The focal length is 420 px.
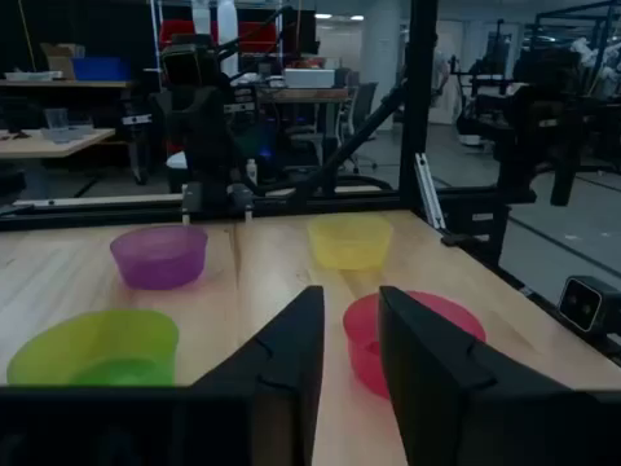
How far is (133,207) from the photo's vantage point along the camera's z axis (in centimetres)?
78.8

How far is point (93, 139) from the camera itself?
234.9 cm

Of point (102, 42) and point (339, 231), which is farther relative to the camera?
point (102, 42)

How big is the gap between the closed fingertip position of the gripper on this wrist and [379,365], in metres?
0.23

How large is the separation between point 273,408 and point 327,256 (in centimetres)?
52.4

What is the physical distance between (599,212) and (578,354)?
157.54 inches

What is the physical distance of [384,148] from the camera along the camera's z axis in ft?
14.74

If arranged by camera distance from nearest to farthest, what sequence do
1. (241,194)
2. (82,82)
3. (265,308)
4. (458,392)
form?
(458,392) < (265,308) < (241,194) < (82,82)

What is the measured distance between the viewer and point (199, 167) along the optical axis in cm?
72.2

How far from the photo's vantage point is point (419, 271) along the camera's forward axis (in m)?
0.56

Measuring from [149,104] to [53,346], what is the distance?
334 millimetres

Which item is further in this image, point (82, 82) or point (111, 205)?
point (82, 82)

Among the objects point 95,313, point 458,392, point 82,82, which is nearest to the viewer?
point 458,392

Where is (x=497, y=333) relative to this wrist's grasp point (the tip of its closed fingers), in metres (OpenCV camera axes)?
(0.181, 0.083, 0.318)

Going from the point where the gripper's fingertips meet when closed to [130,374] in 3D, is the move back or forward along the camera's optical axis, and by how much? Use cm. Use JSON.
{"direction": "forward", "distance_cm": 25.0}

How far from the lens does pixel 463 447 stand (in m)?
0.06

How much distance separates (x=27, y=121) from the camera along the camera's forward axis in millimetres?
2609

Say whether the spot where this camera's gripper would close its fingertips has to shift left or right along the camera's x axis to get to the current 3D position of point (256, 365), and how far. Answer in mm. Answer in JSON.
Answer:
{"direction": "left", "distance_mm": 21}

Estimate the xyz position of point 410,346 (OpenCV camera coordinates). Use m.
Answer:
(0.019, 0.022, 0.080)

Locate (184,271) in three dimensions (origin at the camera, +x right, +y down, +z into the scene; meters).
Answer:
(-0.154, 0.047, 0.515)

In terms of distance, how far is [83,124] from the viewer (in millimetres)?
2546

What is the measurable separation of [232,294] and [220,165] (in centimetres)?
30.4

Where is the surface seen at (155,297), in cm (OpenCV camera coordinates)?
(-17.9, 7.4, 48.7)

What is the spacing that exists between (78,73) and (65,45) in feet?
1.21

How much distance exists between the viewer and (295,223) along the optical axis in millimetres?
744

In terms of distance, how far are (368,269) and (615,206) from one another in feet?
14.07

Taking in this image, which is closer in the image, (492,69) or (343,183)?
(343,183)
